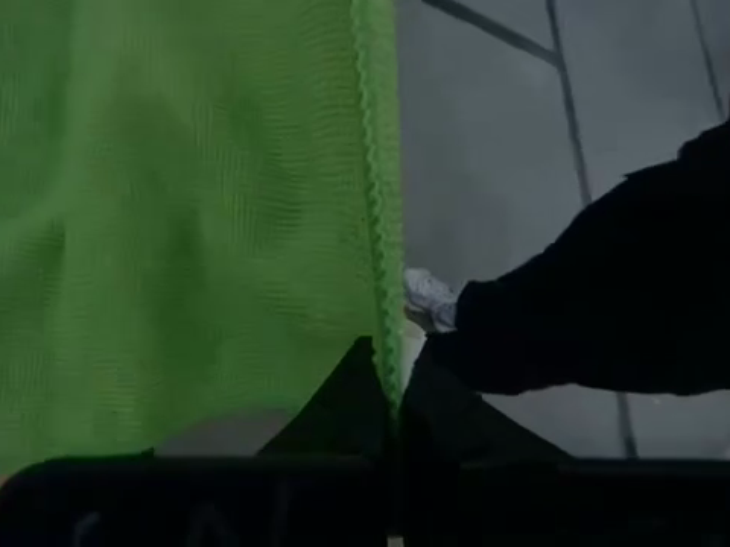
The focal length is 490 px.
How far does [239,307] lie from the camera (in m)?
0.161

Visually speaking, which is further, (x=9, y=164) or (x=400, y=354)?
(x=9, y=164)

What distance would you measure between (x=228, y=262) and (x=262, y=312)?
0.069 feet

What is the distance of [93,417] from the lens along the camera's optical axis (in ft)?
0.480

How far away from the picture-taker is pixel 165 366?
0.159m

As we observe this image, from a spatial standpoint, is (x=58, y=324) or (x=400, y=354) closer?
(x=400, y=354)

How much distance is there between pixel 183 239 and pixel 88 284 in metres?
0.033

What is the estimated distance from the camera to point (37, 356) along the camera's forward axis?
145 mm

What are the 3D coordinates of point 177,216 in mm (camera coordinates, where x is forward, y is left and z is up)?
(167, 65, 20)

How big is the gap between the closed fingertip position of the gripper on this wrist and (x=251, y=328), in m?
0.065

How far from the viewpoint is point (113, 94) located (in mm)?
166

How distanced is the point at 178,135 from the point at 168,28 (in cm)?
3.9

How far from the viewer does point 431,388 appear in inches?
3.09

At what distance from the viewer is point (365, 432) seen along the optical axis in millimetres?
64

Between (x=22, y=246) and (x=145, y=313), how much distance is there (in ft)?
0.137

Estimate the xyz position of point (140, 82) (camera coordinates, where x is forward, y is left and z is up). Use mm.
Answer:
(167, 78, 67)

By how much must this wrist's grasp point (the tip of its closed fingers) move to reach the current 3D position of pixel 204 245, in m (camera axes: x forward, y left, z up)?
(0.056, 0.059, 0.030)

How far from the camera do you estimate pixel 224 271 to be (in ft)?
0.536

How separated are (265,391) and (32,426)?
0.226ft

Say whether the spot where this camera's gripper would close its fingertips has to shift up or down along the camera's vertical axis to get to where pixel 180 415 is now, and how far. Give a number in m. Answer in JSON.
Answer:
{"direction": "down", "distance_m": 0.027}

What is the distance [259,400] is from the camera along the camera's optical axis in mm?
160

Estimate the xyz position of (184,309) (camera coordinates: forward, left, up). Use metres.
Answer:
(0.165, 0.062, -0.012)

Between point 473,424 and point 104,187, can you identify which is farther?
point 104,187

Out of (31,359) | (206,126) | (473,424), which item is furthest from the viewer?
(206,126)

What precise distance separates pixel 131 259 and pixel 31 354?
4.2cm

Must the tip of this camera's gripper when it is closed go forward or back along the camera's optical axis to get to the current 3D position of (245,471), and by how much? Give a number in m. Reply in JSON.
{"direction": "back", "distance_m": 0.076}

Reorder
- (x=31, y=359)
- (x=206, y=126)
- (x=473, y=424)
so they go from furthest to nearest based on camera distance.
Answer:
(x=206, y=126) > (x=31, y=359) > (x=473, y=424)
